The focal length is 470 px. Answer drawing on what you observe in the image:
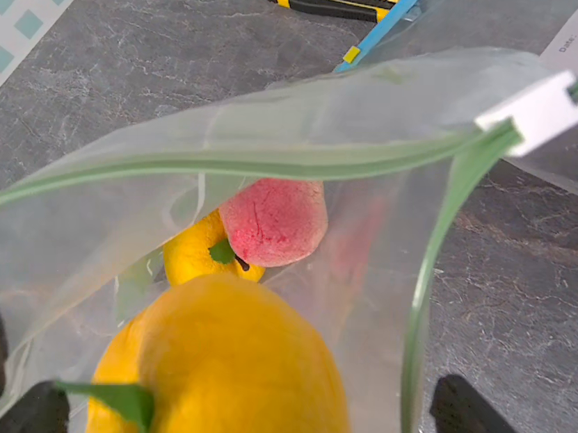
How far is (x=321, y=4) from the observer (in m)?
0.421

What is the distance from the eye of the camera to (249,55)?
442mm

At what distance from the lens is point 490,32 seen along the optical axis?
378 millimetres

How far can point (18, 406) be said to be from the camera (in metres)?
0.084

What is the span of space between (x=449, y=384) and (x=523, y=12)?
364mm

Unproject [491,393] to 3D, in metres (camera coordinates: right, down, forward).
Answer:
(0.122, 0.098, 0.315)

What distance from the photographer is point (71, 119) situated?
1.595 ft

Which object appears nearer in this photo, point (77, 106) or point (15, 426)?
point (15, 426)

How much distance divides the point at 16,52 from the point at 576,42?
644 millimetres

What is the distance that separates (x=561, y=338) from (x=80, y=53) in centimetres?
52.2

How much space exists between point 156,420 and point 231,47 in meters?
0.405

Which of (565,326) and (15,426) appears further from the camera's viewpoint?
(565,326)

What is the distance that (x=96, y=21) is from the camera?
524 mm

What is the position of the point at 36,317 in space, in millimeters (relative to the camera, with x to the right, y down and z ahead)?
(-54, 19, 97)

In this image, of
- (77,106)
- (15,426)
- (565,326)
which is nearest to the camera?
(15,426)

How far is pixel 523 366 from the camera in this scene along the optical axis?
31.4cm

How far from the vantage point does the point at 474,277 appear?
0.335 metres
